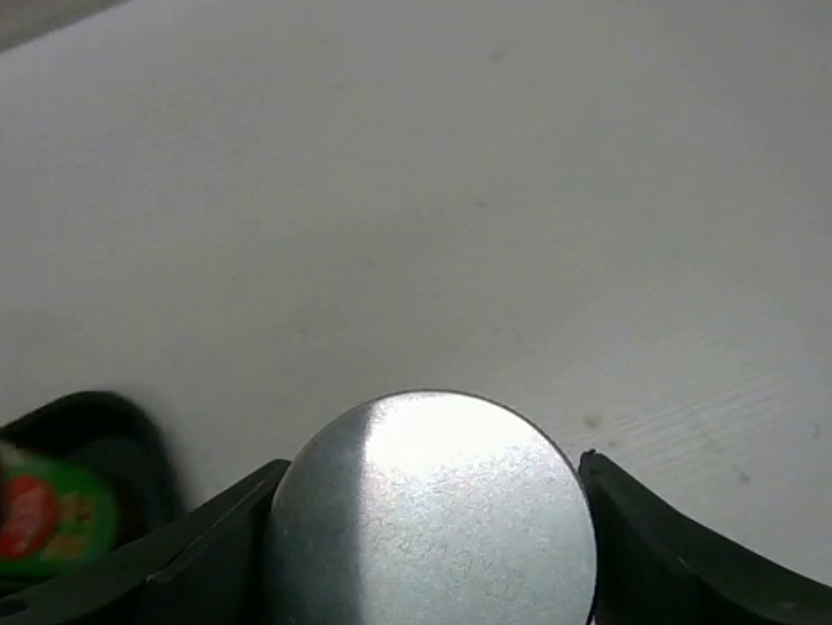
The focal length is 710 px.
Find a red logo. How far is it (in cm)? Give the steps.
Location: (33, 502)
Edges: (17, 559), (39, 478)
Size in pixels = sqrt((39 - 17)**2 + (559 - 478)**2) = 84 px
Physical size ~ 2.9 cm
Distance from the camera = focal length * physical size / size in pixels = 710 * 2.9 / 84 = 24.5 cm
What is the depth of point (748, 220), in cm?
32.9
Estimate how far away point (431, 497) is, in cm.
12.0
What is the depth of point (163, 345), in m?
0.343
